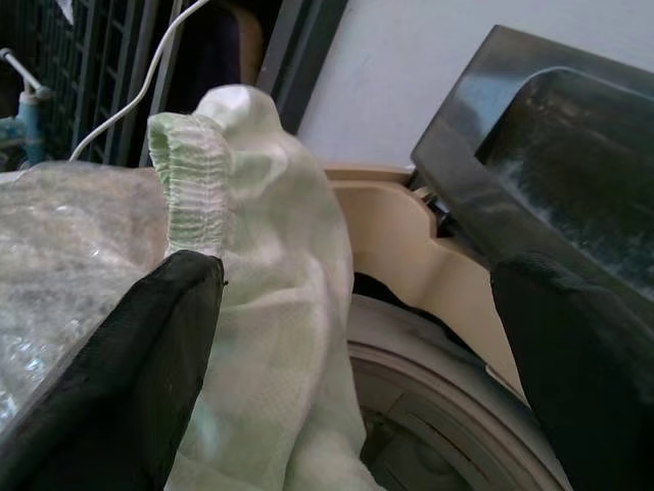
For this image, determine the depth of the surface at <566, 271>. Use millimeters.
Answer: around 82 mm
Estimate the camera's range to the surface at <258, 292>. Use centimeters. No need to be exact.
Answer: around 12 cm
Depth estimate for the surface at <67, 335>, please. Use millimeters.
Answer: around 93 mm
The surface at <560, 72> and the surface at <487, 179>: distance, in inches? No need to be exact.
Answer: around 4 in
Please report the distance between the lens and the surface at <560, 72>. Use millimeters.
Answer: around 317 mm
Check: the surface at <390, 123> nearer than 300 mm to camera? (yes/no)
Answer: no
